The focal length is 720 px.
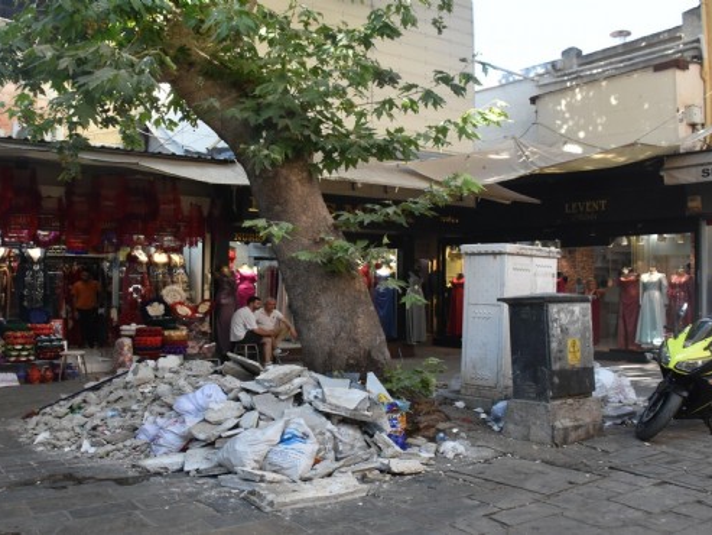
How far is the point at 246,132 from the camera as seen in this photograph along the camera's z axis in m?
6.92

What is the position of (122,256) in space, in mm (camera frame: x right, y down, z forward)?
(-4097, -190, 12421)

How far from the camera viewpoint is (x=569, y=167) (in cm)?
1175

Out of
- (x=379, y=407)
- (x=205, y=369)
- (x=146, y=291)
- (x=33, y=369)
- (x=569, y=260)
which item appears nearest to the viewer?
(x=379, y=407)

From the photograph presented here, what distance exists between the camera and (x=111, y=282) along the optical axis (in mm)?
12667

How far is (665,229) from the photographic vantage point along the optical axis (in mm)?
13060

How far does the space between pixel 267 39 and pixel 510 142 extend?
7329mm

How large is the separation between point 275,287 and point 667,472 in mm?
9088

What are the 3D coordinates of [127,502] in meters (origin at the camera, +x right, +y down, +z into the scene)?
(-1.51, 1.55, 4.69)

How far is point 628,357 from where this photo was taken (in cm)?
1357

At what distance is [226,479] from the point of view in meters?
5.15

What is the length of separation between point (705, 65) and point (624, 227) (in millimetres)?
3120

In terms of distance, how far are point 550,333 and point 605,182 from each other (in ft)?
26.4

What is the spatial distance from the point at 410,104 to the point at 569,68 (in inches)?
410

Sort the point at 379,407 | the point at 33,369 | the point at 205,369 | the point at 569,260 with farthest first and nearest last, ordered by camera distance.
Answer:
the point at 569,260
the point at 33,369
the point at 205,369
the point at 379,407

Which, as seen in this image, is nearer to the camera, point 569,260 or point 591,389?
point 591,389

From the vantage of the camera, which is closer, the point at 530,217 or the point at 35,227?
the point at 35,227

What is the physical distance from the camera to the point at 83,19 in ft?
18.3

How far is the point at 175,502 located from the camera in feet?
15.5

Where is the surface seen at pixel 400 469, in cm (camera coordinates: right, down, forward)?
(34, 152, 545)

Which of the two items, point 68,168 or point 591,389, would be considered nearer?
point 591,389

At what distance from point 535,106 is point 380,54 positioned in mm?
3606

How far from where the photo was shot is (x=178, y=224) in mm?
12156
